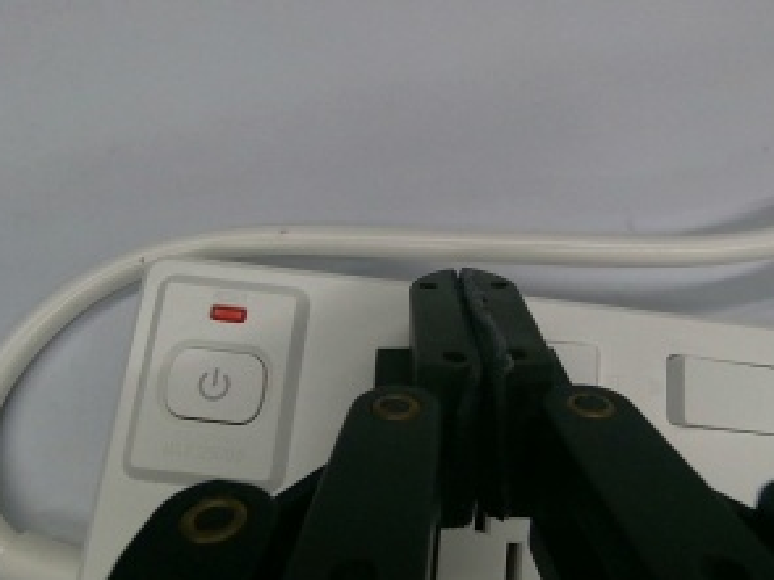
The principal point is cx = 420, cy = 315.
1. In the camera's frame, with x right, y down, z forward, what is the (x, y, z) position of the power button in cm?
-3.8, 1.1, 10.6
